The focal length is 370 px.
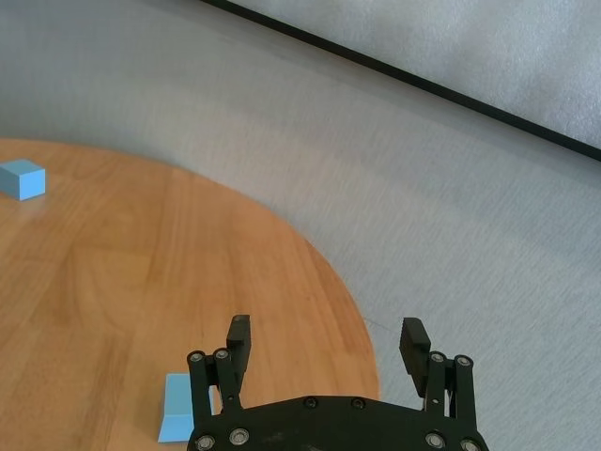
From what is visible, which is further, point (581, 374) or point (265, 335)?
point (581, 374)

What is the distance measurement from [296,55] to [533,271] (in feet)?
1.43

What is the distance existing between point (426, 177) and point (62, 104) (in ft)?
1.96

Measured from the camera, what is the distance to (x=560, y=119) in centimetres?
42.3

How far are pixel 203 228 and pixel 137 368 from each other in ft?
0.71

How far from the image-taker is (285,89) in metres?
0.51

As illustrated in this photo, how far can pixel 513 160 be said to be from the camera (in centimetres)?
46.5

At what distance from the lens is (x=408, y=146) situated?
0.49 m

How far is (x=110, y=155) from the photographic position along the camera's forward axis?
1.796ft

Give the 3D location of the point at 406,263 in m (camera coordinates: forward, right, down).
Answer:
(0.555, 0.158, 0.054)

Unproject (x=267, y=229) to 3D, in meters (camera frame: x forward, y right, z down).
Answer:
(0.517, -0.046, 0.003)

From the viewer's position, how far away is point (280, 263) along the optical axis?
17.92 inches

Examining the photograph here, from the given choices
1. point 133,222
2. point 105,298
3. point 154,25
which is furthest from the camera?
point 154,25

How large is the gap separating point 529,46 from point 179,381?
0.48 meters

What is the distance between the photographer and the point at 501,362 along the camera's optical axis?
0.57m

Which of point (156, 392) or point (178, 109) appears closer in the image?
point (156, 392)

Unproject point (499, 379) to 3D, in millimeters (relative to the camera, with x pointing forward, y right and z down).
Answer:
(584, 316, 241)

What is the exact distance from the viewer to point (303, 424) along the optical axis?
3.94 inches

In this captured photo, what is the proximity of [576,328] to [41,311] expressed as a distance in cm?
64.5

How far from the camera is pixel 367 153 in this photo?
51.1 centimetres

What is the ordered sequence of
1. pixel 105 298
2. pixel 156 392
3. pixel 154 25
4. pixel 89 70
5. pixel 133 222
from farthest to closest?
pixel 89 70
pixel 154 25
pixel 133 222
pixel 105 298
pixel 156 392

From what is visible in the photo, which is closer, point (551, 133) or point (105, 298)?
point (105, 298)

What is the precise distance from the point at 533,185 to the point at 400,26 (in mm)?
259
